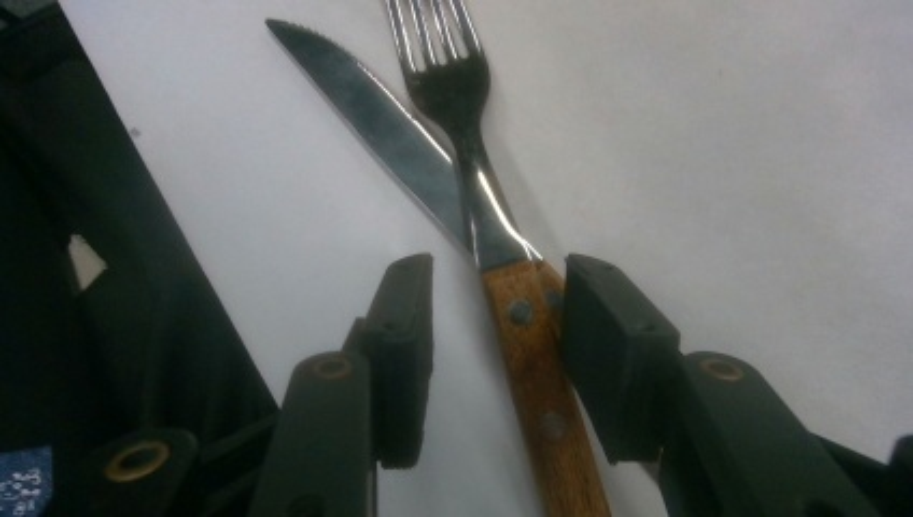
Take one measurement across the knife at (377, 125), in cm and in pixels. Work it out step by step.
Physical size ≈ 1.4 cm
Endpoints: (363, 139), (399, 105)
Size in pixels = √((399 − 363)² + (139 − 105)²) = 50 px
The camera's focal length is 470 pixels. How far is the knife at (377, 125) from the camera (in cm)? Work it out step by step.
Depth = focal length × physical size ÷ size in pixels = 470 × 1.4 ÷ 50 = 13.2 cm
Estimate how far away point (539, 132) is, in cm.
13.3
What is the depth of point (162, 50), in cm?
14.5
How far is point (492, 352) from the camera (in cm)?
12.7
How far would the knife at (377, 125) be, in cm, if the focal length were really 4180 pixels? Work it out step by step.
Depth = focal length × physical size ÷ size in pixels = 4180 × 1.4 ÷ 50 = 117.0 cm
